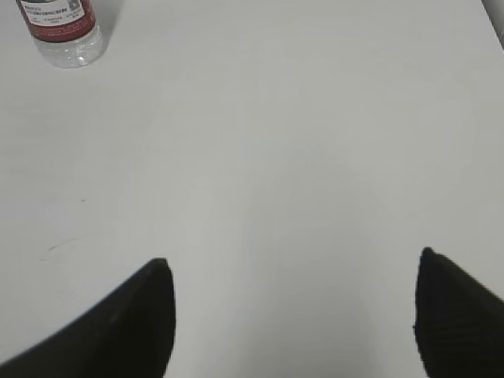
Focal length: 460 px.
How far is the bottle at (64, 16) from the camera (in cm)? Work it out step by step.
True size ≈ 5.5 cm
Endpoints: (29, 28), (91, 7)
Size in the image = √((91 - 29)² + (28 - 7)²) = 65 px
Depth = focal length · true size / size in the image = 460 · 5.5 / 65 = 38.9 cm
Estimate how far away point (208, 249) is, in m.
0.343
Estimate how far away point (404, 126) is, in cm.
43.2
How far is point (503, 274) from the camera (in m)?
0.351
